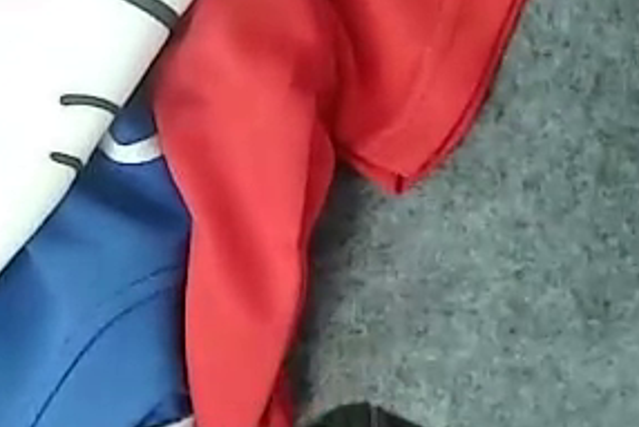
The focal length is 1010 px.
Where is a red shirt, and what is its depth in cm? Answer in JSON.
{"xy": [354, 21], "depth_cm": 23.9}
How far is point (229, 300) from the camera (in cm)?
22.5
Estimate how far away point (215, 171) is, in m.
0.23
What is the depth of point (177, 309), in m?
0.23
